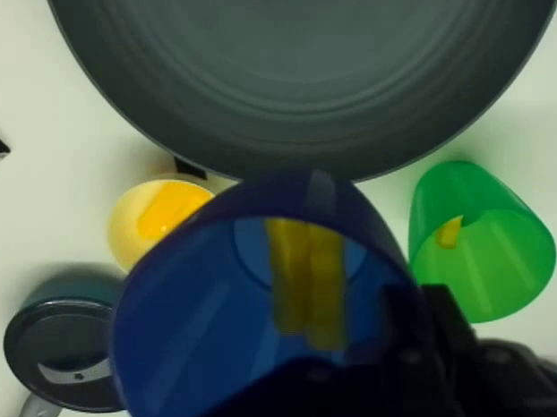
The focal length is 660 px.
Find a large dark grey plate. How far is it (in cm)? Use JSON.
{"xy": [290, 42], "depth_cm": 36.3}
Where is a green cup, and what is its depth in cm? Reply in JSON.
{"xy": [481, 243], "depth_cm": 41.5}
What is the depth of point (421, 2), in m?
0.35
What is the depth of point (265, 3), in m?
0.35
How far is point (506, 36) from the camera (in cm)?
34.2
